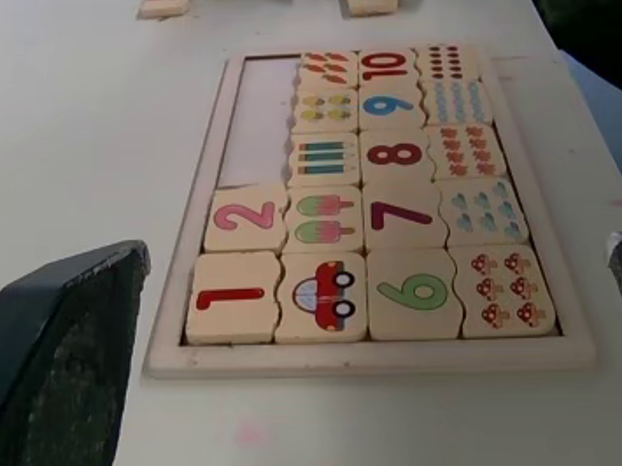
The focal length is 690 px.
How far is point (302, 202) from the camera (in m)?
0.255
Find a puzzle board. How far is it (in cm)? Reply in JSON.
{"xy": [368, 228], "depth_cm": 24.0}
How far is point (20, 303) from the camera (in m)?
0.072
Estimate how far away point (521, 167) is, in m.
0.267
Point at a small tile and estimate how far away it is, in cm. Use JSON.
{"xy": [321, 295], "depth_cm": 21.7}
